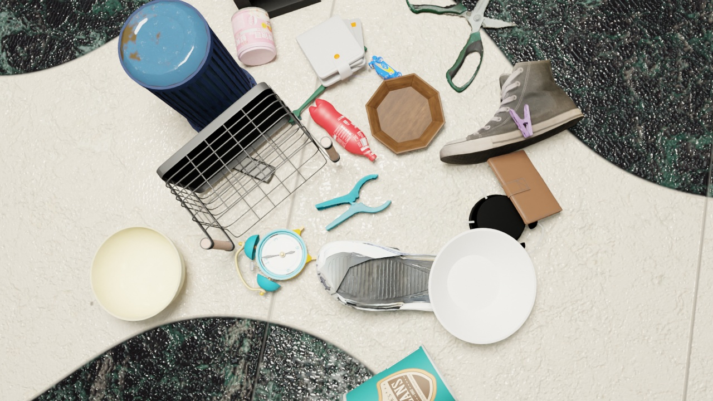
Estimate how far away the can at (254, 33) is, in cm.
88.7
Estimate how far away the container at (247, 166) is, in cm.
79.0
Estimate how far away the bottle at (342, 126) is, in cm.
86.5
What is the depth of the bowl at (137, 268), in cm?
84.3
